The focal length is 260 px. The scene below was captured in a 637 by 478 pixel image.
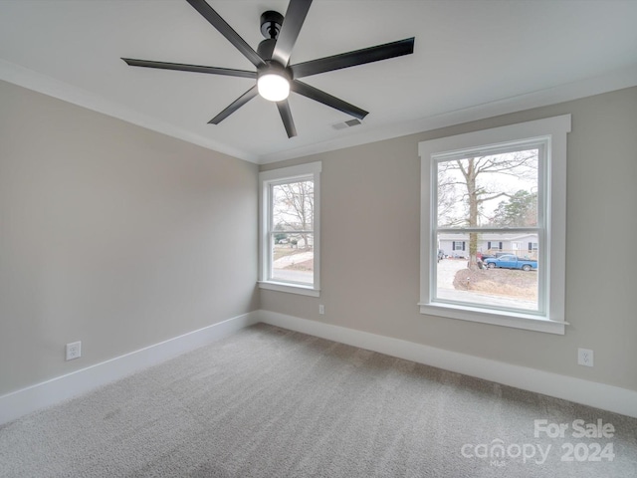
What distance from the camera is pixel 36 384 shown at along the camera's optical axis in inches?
77.7

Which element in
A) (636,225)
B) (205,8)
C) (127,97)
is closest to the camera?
(205,8)

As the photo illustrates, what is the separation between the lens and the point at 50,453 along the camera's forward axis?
157 centimetres

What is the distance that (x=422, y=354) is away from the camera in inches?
106

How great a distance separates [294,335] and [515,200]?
2.87 meters

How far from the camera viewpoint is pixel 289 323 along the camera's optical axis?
11.9 ft

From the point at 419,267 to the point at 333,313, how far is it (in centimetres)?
122

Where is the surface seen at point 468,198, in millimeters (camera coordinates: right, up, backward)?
(1484, 399, -2561)

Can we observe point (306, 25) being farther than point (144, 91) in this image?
No

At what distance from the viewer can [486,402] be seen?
2.06 meters

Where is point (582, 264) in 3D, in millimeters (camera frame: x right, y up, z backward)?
(2103, -202, -2057)

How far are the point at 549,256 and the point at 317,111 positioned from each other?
2398 millimetres

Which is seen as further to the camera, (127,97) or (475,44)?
(127,97)

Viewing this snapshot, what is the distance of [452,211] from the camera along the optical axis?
8.65ft

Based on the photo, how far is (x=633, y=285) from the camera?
1.90m

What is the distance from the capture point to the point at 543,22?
1458 mm

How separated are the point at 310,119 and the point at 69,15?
178 cm

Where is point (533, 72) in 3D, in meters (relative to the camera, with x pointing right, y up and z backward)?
(1.59, 1.23, -1.90)

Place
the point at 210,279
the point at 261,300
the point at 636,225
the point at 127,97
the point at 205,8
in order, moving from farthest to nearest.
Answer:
1. the point at 261,300
2. the point at 210,279
3. the point at 127,97
4. the point at 636,225
5. the point at 205,8

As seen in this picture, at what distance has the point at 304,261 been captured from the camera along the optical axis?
3.65 meters

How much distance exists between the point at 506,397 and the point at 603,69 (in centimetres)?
260

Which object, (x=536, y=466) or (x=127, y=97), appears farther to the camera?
(x=127, y=97)

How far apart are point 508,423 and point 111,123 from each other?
159 inches
